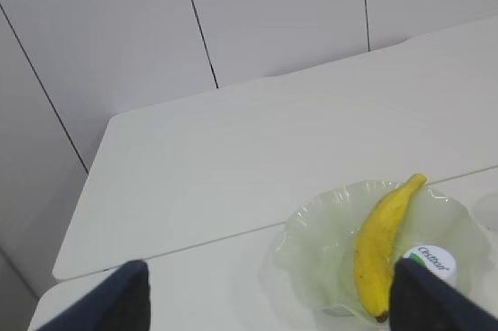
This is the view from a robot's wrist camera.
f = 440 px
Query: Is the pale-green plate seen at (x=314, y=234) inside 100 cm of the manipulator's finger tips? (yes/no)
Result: yes
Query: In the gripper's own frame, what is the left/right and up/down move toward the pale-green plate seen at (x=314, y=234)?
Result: right by 6.1 cm / down by 18.9 cm
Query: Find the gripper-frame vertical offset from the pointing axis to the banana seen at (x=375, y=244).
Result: down by 17.0 cm
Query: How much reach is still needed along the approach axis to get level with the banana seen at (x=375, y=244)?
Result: 31.9 cm
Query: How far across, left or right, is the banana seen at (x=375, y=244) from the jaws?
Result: right by 12.1 cm
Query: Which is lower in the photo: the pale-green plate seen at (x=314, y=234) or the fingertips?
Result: the fingertips
